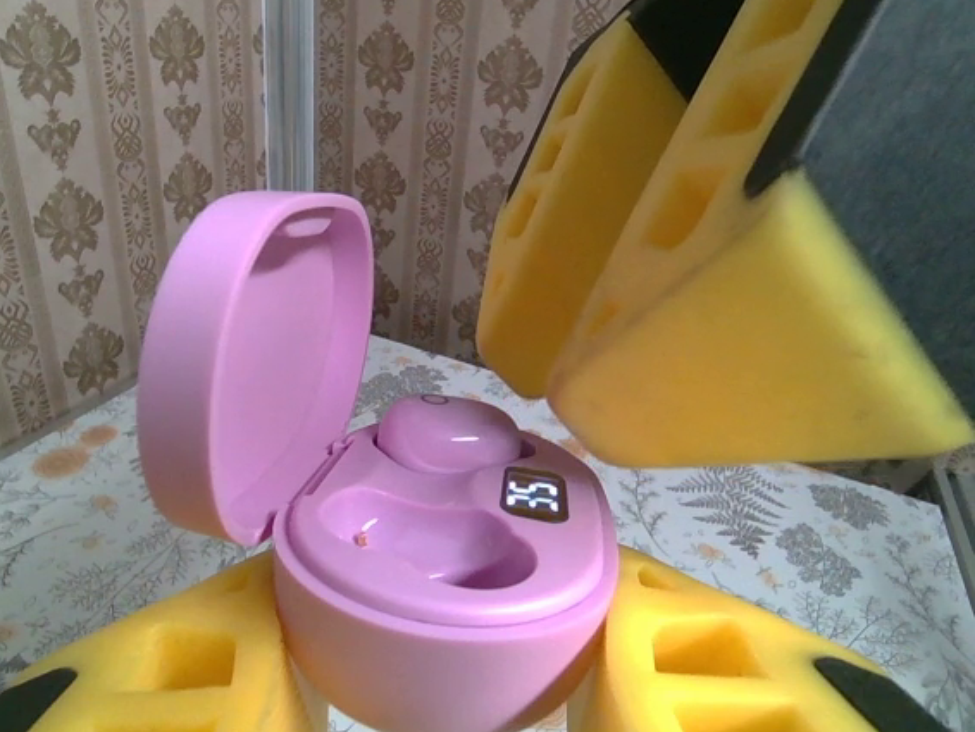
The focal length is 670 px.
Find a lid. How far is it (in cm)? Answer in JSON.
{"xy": [257, 334], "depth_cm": 8.8}
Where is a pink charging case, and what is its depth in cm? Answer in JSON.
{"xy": [448, 550], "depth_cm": 7.8}
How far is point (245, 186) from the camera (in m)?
0.773
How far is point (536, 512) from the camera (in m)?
0.080
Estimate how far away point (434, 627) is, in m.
0.060
